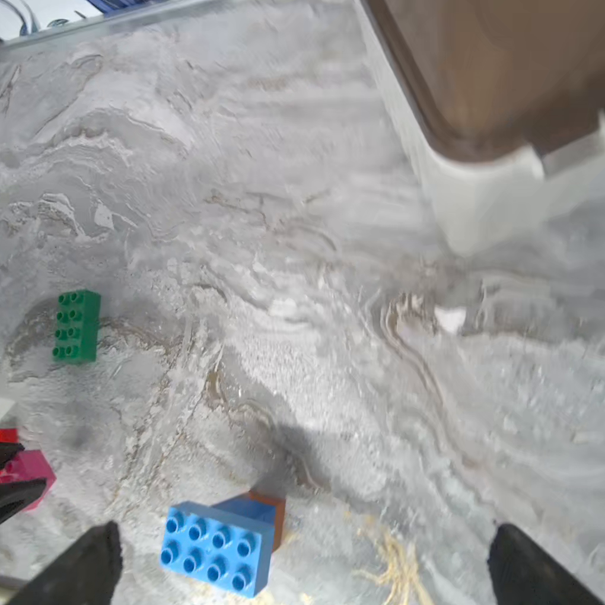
Q1. A person facing the same way as the camera: which side of the blue building block seen at (217, 544) is the green brick seen at (79, 305) on for them, left or right?
A1. left

Q2. With the camera looking straight north, which compass direction, west or east, leads from the blue building block seen at (217, 544) toward the green brick seen at (79, 305)?
A2. west

Q3. If the gripper ignored the item closer to the image's top edge, which of the green brick seen at (79, 305) or the blue building block seen at (217, 544) would it pick?
A3. the blue building block

Q4. Suppose a cable pulls the blue building block seen at (217, 544) and the green brick seen at (79, 305) toward the lens at the same speed. Does the blue building block seen at (217, 544) arrive first?
A4. yes

Q5. If your eyes travel up the frame, which of the blue building block seen at (217, 544) or the green brick seen at (79, 305) is the final one they meet?
A5. the green brick

